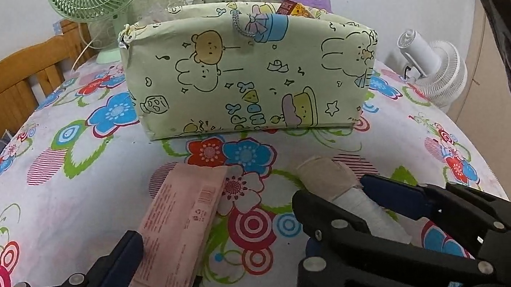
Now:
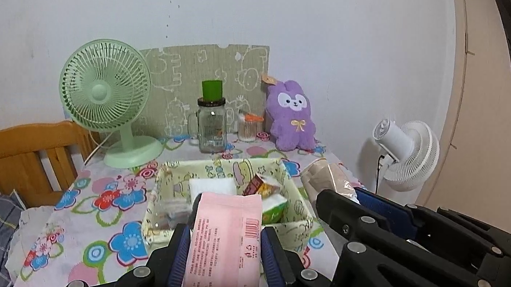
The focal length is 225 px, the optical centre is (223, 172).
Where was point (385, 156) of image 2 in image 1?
[411, 68]
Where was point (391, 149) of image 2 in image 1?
[418, 61]
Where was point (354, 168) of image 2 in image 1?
hidden
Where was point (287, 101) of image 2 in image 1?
out of view
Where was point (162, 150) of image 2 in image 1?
hidden
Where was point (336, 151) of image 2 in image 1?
hidden
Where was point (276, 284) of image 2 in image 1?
on the gripper
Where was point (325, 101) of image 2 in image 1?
[344, 3]
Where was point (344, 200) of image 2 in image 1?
on the gripper
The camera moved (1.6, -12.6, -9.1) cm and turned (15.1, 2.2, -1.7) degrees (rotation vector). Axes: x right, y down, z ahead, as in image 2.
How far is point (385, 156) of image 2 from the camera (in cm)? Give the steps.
Same point in image 1: (411, 68)
Lens distortion: too large to triangulate
Depth by eye ≈ 66.3 cm
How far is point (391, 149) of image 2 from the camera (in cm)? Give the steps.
Same point in image 1: (418, 61)
Lens distortion: too large to triangulate
Depth by eye ≈ 63.1 cm
